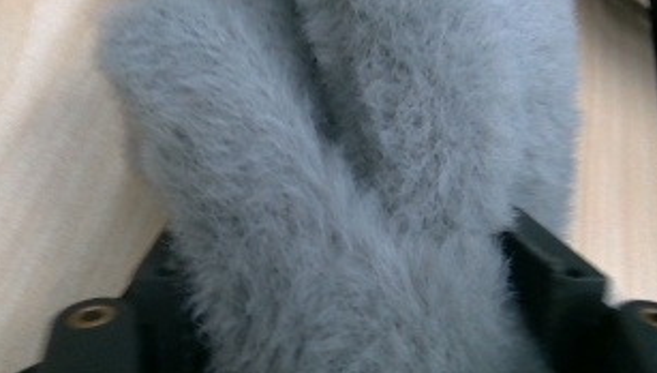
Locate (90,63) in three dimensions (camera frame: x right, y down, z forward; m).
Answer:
(-0.061, -0.032, 0.116)

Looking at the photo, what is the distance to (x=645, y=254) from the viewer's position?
184 millimetres

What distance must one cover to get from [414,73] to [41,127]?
85 mm

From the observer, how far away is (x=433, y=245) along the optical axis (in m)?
0.077

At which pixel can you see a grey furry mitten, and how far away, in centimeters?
(354, 159), 7.8 centimeters

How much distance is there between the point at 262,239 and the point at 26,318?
5.6cm

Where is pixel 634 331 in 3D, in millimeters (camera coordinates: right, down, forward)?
(45, 21, 69)

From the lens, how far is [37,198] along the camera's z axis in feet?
0.323

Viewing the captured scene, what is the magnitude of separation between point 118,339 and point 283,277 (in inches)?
0.96

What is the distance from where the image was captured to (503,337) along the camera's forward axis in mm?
77

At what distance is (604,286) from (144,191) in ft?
0.314

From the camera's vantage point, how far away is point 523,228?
0.292 ft

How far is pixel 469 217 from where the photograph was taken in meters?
0.081

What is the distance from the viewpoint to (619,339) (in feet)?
0.228

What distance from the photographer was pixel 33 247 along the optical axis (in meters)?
0.094

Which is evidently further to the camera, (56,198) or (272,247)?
(56,198)

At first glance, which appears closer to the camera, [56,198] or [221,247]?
[221,247]
